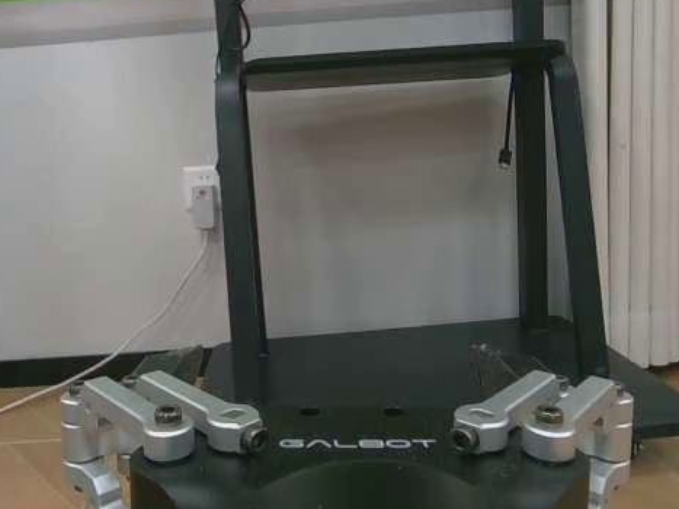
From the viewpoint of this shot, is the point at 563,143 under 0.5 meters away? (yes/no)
no

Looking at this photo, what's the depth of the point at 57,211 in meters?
1.101 meters

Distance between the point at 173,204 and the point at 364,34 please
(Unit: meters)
0.498 meters

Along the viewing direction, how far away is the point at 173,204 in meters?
1.111 meters

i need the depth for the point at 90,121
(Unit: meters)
1.070 meters

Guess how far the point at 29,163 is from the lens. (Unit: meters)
1.079 meters

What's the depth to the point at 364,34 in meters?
1.068 meters

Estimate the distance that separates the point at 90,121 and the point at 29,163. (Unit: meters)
0.150 meters

